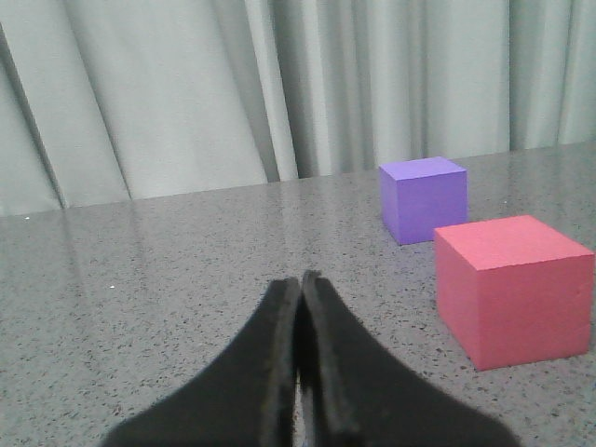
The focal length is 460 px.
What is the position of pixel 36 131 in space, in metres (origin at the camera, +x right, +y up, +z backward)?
(-0.358, 0.097, -0.630)

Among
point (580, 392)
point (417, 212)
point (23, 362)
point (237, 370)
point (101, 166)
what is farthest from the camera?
point (101, 166)

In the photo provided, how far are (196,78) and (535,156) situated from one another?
464mm

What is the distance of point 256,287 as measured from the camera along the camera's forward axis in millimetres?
358

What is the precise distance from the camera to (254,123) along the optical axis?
65.7cm

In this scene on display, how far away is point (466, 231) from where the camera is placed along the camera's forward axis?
267 millimetres

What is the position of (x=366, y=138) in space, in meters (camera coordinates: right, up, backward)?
(0.101, 0.096, -0.680)

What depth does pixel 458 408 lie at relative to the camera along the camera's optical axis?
0.06 meters

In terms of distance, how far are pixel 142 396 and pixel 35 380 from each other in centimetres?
7.8

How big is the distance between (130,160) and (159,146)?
0.153ft

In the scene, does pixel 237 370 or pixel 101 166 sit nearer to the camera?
pixel 237 370

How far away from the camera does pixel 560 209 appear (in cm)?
43.1

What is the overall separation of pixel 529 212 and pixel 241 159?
1.226 feet

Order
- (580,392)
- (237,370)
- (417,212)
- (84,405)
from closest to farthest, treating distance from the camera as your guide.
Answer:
(237,370), (580,392), (84,405), (417,212)

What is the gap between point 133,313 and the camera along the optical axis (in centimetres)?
34.3

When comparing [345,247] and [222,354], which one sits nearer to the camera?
[222,354]

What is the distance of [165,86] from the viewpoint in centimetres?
61.7

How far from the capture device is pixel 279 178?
666 millimetres

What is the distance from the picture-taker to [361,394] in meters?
0.06

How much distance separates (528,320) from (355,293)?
122 millimetres

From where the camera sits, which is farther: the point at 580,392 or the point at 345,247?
the point at 345,247

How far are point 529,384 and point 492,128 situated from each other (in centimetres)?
48.6

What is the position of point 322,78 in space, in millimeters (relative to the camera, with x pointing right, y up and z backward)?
(32, 168, -621)
